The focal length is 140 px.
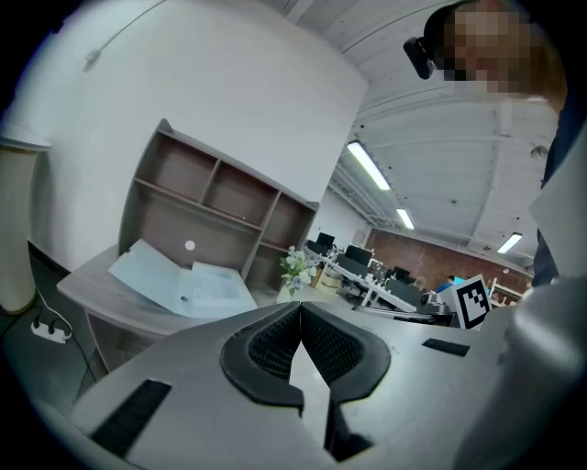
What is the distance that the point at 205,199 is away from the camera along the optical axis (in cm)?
58.5

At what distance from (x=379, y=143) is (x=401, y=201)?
1996 mm

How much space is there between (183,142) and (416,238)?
5.88 meters

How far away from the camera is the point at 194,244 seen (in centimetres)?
62.8

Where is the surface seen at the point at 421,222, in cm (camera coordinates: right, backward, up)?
(386.5, -346.1, 37.3)

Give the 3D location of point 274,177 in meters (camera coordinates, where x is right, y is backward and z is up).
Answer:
(-0.131, -0.772, 0.334)

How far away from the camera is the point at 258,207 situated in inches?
29.96

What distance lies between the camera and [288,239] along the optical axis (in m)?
0.92

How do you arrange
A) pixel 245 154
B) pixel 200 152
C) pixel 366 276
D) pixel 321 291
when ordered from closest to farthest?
pixel 200 152, pixel 245 154, pixel 366 276, pixel 321 291

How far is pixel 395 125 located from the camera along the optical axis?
1.36 metres

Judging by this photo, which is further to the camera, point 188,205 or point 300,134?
point 300,134

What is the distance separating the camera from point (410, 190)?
2.50 m

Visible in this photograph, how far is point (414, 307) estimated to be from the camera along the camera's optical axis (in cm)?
159.3

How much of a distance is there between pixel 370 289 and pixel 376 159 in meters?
2.42

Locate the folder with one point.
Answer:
(155,274)

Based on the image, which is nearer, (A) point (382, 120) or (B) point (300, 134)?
(B) point (300, 134)

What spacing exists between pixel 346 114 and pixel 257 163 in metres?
0.89

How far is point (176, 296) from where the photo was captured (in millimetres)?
394
